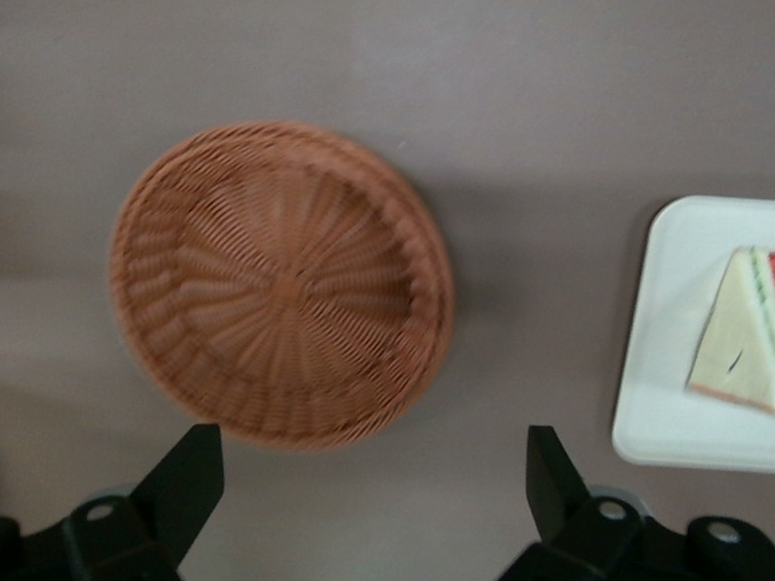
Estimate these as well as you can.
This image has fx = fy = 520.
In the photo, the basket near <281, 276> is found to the left of the gripper.
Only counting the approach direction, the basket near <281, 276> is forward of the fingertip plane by 31.7 centimeters.
